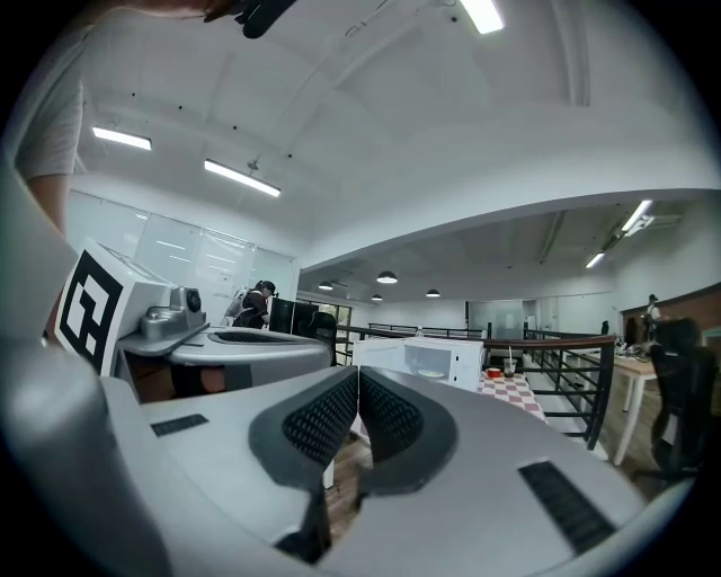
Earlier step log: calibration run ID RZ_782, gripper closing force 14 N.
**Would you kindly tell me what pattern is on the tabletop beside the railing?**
It has a red and white checkered pattern.

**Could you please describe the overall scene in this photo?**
The photo shows a bright indoor workspace with white walls, ceiling lights and dark railings, seen through a fisheye lens. A grey gripper with black textured fingertips fills the foreground, and a second similar gripper is on the left. Beyond them are a white microwave, a checkered surface, a desk and a dark office chair.

**Checking: how far is the microwave at (442, 360) from my camera right now? (in m) Number only.**
0.93

**I need to know: is the spot at (301, 313) over 5 m from the camera? Reply YES or NO.**
NO

**Please compare the spot at (252, 296) and the spot at (279, 159) and say which is nearer to the camera.**
spot at (252, 296)

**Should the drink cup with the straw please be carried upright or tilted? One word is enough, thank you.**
Upright

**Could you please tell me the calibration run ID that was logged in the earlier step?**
The calibration run ID was RZ_782.

